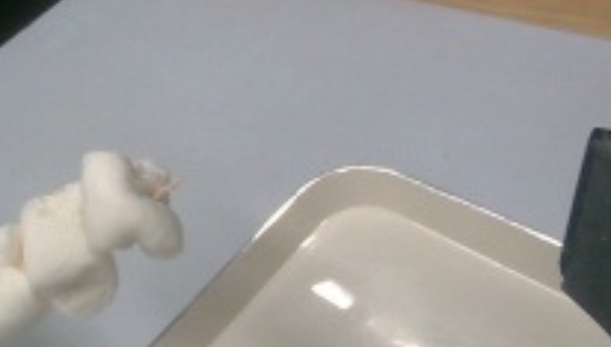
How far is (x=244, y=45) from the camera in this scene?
0.389 meters

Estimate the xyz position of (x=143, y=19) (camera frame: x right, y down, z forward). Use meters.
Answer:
(-0.115, -0.110, 0.443)

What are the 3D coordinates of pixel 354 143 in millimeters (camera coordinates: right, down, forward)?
(22, -14, 315)

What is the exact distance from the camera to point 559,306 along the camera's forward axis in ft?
0.786

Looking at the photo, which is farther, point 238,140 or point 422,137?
point 238,140

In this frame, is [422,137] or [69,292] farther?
[422,137]

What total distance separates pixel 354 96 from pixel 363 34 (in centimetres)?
5.1

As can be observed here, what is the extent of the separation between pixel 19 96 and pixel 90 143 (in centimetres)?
9.6

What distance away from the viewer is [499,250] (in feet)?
0.828

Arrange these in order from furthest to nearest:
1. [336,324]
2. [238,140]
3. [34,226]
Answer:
1. [238,140]
2. [336,324]
3. [34,226]

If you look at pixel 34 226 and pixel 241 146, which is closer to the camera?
pixel 34 226

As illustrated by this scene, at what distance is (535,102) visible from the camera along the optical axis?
0.305 m

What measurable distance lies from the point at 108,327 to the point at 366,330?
11.0 centimetres

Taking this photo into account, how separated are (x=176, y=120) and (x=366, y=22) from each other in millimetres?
122

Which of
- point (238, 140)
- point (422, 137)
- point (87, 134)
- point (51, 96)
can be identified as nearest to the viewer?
point (422, 137)

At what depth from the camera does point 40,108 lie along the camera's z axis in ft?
1.310

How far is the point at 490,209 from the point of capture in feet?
0.899

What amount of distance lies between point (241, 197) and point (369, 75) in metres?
0.096

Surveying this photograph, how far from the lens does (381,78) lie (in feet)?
1.118

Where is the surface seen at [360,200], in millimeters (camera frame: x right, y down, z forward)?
(22, 11, 282)

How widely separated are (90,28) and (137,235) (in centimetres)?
36.6

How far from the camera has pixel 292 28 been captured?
389 mm

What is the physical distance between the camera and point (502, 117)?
0.305 meters
